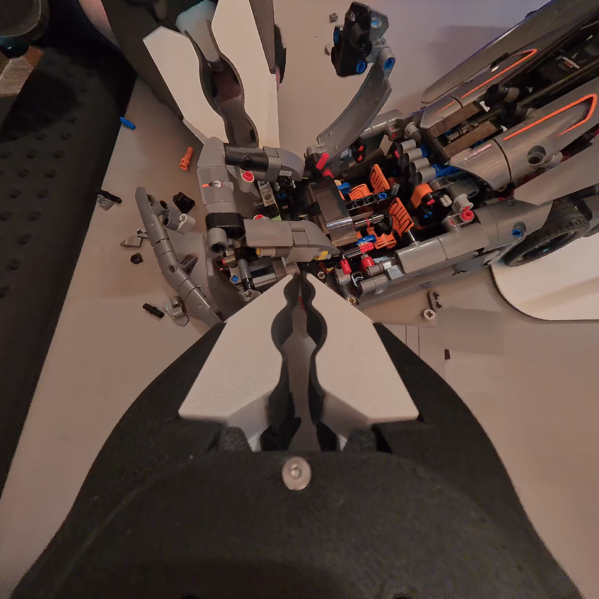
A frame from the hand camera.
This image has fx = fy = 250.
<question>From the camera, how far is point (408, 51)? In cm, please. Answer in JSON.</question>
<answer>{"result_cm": 27.6}</answer>
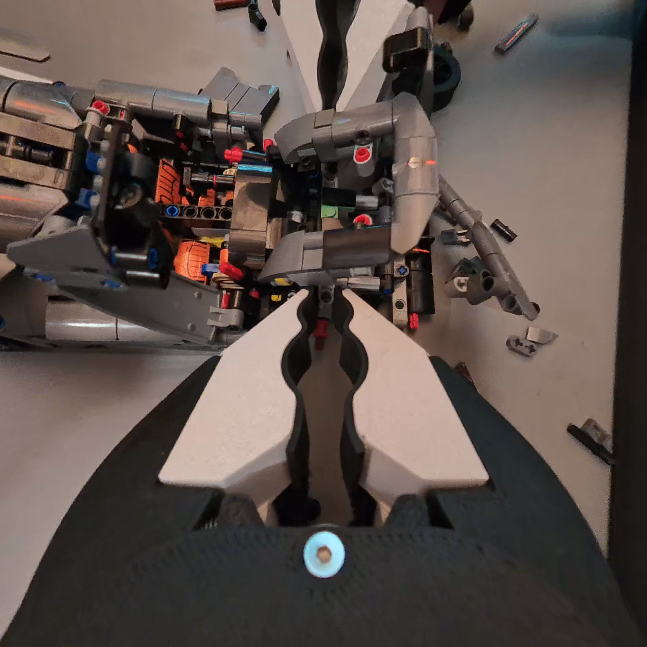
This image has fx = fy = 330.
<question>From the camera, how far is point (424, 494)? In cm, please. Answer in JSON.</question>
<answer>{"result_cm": 6.1}</answer>
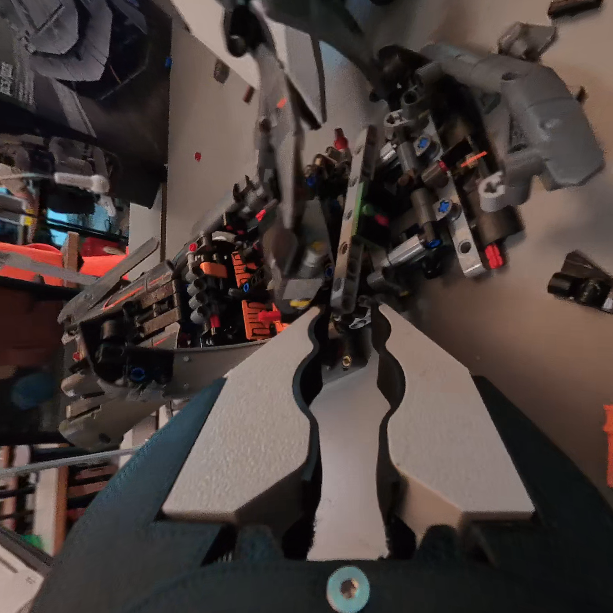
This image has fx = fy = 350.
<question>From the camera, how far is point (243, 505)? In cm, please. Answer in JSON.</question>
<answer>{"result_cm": 6.2}</answer>
